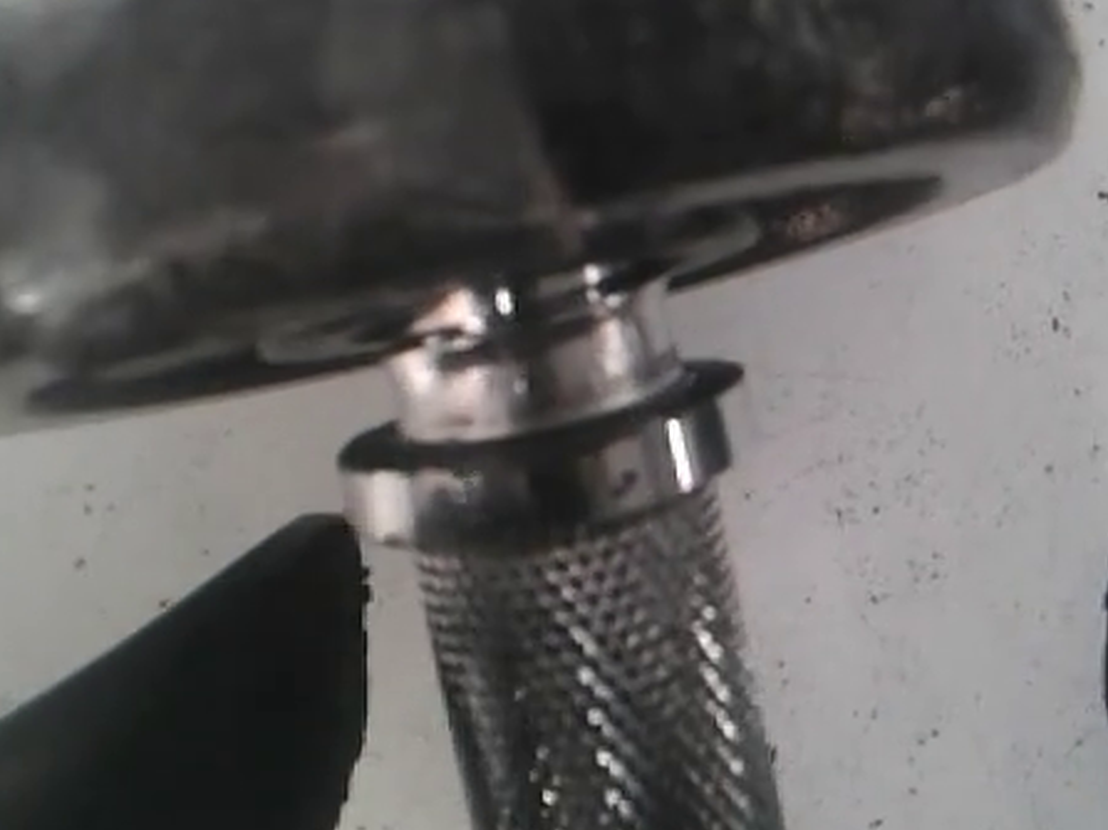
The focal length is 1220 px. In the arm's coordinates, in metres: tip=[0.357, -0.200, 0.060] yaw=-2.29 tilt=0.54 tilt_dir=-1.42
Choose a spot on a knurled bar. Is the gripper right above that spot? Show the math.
Knurled bar: at (611, 734)
Going straight down, the gripper lands at: (638, 544)
Gap right in the picture: about -0.021 m
Gap up in the picture: about -0.001 m
Picture right, in the arm's axes = (cos(yaw), sin(yaw)) = (cos(-2.29), sin(-2.29)) = (-0.659, -0.752)
Picture up, in the arm's axes = (-sin(yaw), cos(yaw)) = (0.752, -0.659)
Move = gap right * picture right + gap up * picture up = -0.021 * (-0.659, -0.752) + (-0.001) * (0.752, -0.659) = (0.013, 0.016) m
Goal = tip + move = (0.357, -0.200) + (0.013, 0.016) = (0.370, -0.184) m
Length of the move = sqrt(0.013^2 + 0.016^2) = 0.021 m
Lined up (within 0.02 m)? 0.021 >= 0.02, so no
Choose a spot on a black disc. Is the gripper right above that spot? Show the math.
Black disc: at (685, 38)
Going straight down, the gripper lands at: (638, 544)
Gap right in the picture: about -0.028 m (measured parallel to the ground, though from here the point appears right of the landing spot)
Gap up in the picture: about 0.039 m
Picture right, in the arm's axes = (cos(yaw), sin(yaw)) = (cos(-2.29), sin(-2.29)) = (-0.659, -0.752)
Picture up, in the arm's axes = (-sin(yaw), cos(yaw)) = (0.752, -0.659)
Move = gap right * picture right + gap up * picture up = -0.028 * (-0.659, -0.752) + 0.039 * (0.752, -0.659) = (0.048, -0.005) m
Goal = tip + move = (0.357, -0.200) + (0.048, -0.005) = (0.405, -0.205) m
Length of the move = sqrt(0.048^2 + (-0.005)^2) = 0.048 m
Lined up (within 0.02 m)? 0.048 >= 0.02, so no
